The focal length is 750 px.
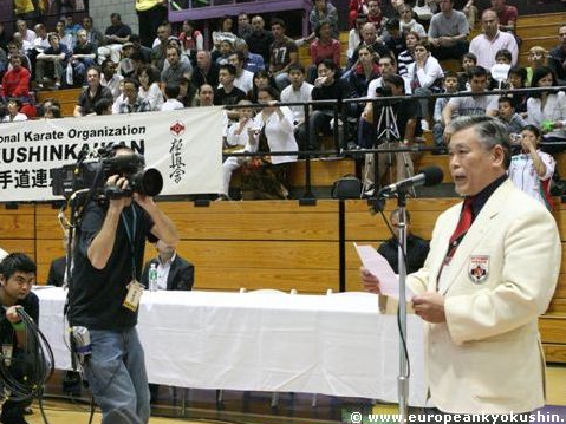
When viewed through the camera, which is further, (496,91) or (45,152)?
(45,152)

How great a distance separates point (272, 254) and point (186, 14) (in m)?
8.26

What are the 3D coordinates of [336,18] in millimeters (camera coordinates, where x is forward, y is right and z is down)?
(12218, 867, -3165)

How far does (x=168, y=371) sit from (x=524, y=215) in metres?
3.18

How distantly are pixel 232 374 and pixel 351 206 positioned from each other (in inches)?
95.5

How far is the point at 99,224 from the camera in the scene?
305cm

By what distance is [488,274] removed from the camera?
2342 mm

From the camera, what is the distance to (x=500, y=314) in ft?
7.38

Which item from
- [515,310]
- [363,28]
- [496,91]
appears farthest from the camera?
[363,28]

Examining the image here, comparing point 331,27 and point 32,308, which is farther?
point 331,27

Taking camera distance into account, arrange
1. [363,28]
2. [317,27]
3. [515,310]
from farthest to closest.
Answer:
[317,27]
[363,28]
[515,310]

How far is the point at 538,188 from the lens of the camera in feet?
19.9

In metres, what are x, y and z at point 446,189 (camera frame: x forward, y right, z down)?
(7.34, 1.58, -0.22)

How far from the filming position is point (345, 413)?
187 inches

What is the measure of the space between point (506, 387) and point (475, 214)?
553mm

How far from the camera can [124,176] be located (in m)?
2.99

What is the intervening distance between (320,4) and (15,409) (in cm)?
916

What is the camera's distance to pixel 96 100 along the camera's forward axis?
9860 millimetres

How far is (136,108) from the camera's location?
8.77 m

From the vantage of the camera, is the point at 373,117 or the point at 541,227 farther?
the point at 373,117

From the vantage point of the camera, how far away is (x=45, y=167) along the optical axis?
752cm

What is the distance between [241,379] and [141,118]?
10.9 feet

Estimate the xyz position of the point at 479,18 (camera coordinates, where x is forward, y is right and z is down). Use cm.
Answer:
(1186, 308, -304)
